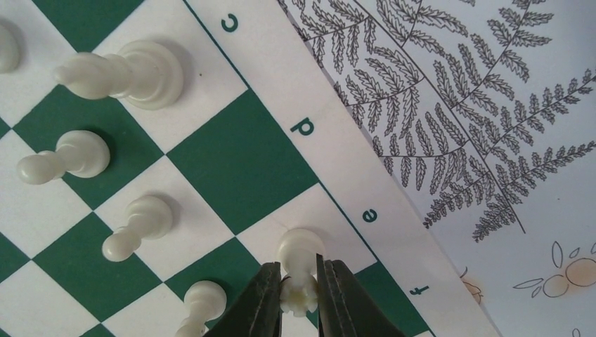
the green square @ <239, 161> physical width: 36 mm
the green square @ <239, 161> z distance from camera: 100 mm
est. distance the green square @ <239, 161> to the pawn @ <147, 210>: 35 mm
